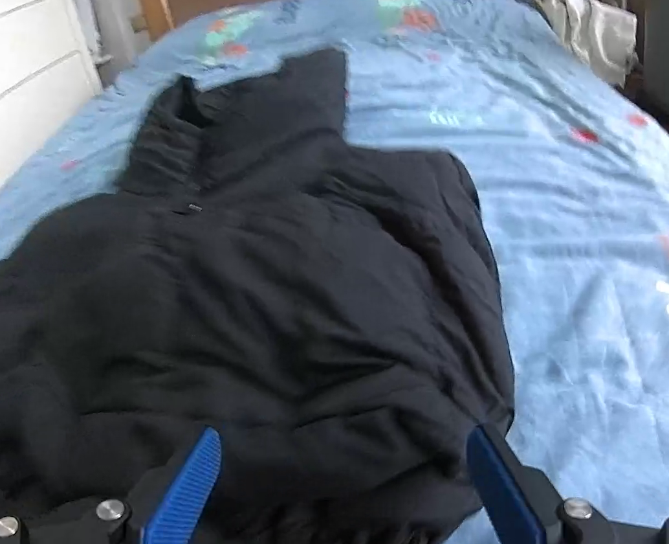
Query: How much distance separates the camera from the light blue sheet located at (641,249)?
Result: The depth is 27.3cm.
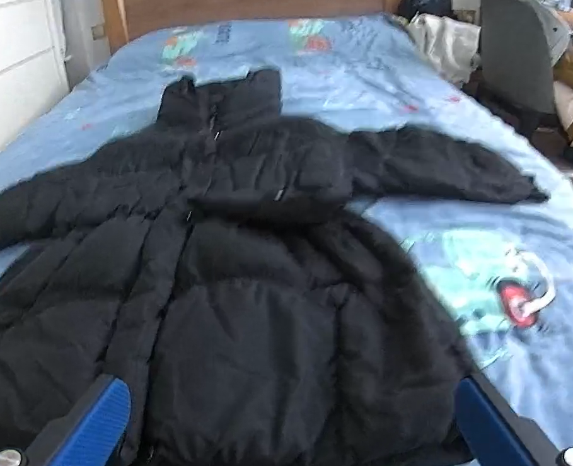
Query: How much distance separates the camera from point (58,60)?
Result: The depth is 160.1cm.
